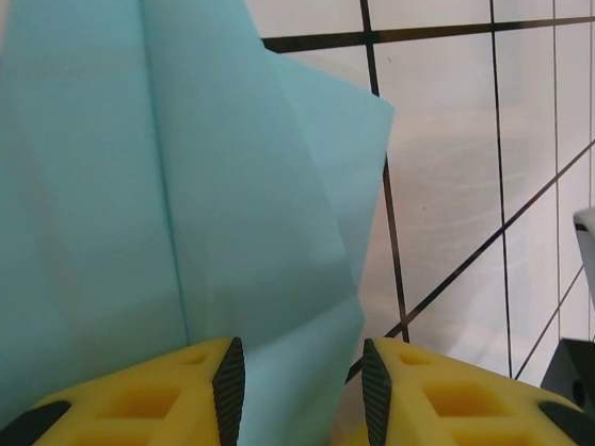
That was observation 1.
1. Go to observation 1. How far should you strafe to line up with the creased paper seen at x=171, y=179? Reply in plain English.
2.7 cm left or so.
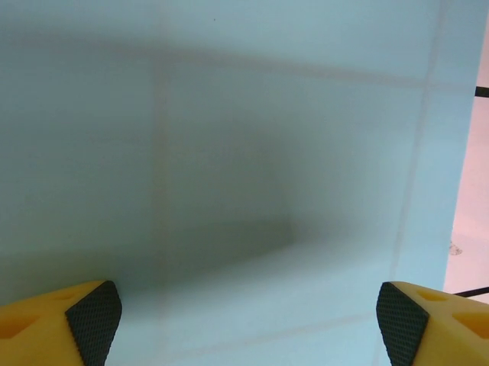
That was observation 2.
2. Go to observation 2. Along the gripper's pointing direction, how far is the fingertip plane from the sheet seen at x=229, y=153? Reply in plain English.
2.1 cm ahead.
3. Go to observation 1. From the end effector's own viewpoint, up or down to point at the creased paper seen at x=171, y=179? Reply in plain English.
Up in the wrist-cam view.
